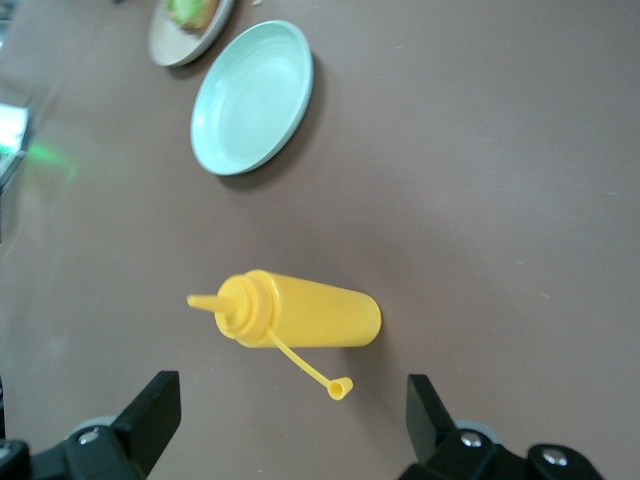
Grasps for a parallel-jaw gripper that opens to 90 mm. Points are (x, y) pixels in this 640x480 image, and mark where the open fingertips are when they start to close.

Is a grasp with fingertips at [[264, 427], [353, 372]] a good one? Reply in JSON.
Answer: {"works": false, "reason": "off_balance"}

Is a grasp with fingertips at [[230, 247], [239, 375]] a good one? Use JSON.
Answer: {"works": true}

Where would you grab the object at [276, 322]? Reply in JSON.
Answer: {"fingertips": [[201, 354], [271, 268]]}

